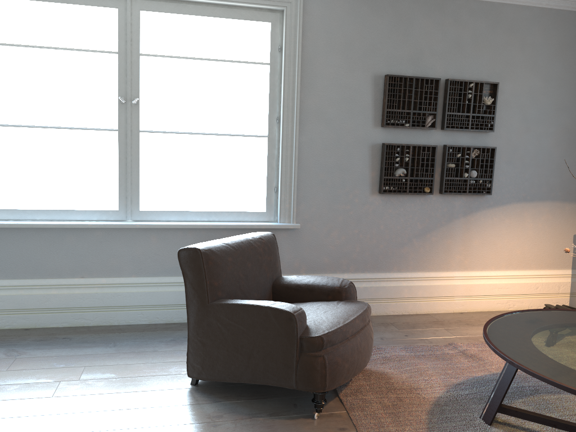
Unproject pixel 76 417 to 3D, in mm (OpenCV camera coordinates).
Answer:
(-1025, 991, 2420)

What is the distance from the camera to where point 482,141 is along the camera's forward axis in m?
4.29

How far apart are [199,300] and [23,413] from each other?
3.26ft

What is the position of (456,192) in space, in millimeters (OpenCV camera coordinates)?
(1431, -171, 4239)

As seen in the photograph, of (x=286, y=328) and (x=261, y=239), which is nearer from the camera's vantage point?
(x=286, y=328)

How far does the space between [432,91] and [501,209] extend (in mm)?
1231

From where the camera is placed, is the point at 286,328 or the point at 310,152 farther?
the point at 310,152

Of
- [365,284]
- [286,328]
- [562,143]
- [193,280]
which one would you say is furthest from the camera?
[562,143]

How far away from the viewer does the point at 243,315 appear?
2548mm

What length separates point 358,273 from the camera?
13.7 ft

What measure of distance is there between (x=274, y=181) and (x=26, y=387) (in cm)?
219

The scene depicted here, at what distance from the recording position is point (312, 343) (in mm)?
2403

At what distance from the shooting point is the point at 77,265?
370cm

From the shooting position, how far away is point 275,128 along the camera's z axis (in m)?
3.94

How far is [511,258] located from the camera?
447cm

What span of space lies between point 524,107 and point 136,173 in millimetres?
3312

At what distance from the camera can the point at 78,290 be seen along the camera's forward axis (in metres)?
3.69

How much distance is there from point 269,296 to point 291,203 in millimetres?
1026

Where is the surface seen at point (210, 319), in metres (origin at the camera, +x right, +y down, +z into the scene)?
(-0.41, 0.57, 2.65)

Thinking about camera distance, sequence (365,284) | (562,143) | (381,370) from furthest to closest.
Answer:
1. (562,143)
2. (365,284)
3. (381,370)

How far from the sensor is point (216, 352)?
2.65 meters

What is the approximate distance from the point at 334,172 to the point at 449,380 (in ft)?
5.95

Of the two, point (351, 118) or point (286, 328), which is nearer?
point (286, 328)
